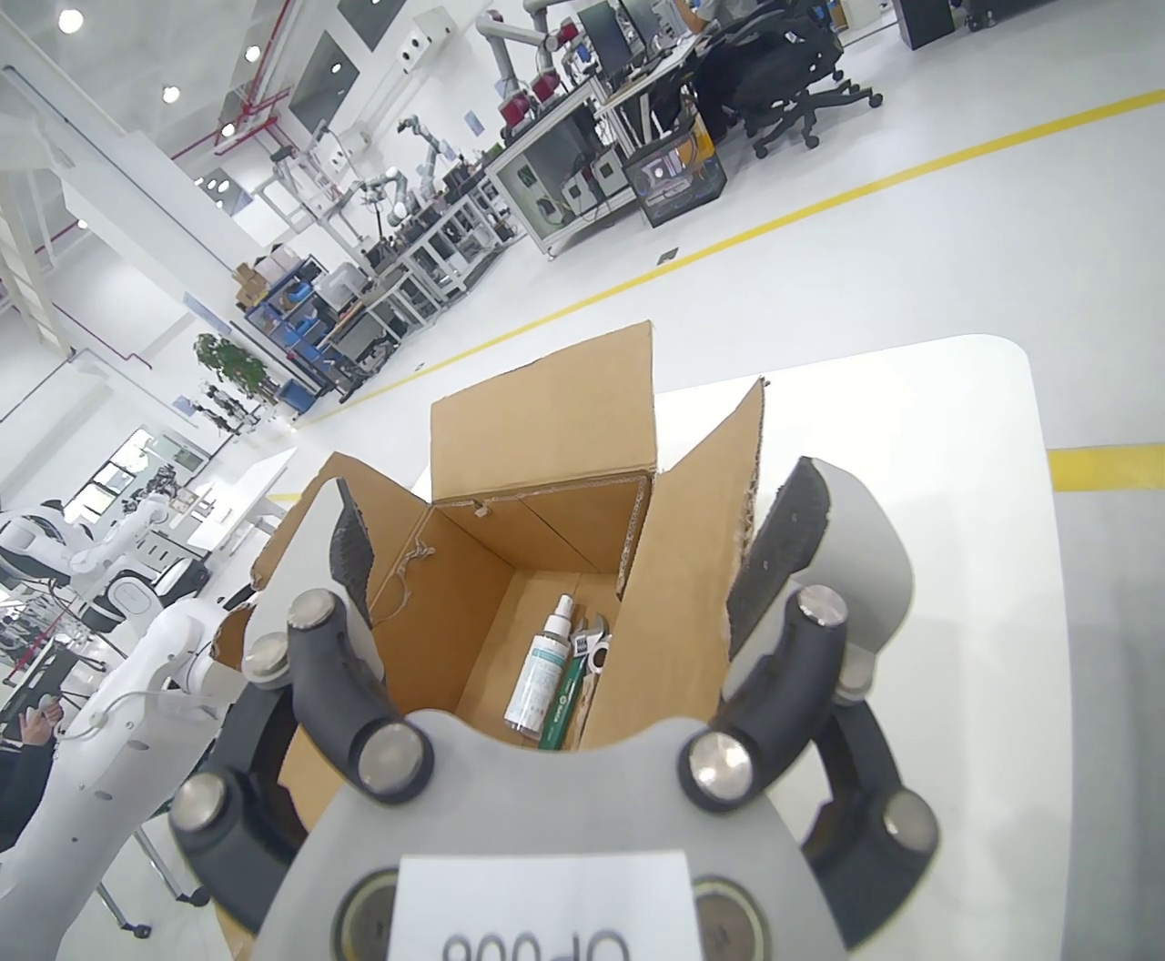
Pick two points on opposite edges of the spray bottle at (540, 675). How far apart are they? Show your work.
Real size ≈ 13.5 cm
Endpoints: (519, 733), (571, 597)
Size in pixels = √((571 - 519)² + (733 - 597)²) = 146 px
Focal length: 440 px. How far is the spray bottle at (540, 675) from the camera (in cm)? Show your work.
Depth = focal length × real size / size in pixels = 440 × 13.5 / 146 = 40.7 cm
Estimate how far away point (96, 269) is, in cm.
567.4
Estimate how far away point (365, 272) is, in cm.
523.6
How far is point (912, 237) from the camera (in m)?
1.366
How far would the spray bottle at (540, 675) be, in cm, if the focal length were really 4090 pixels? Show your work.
Depth = focal length × real size / size in pixels = 4090 × 13.5 / 146 = 378.2 cm
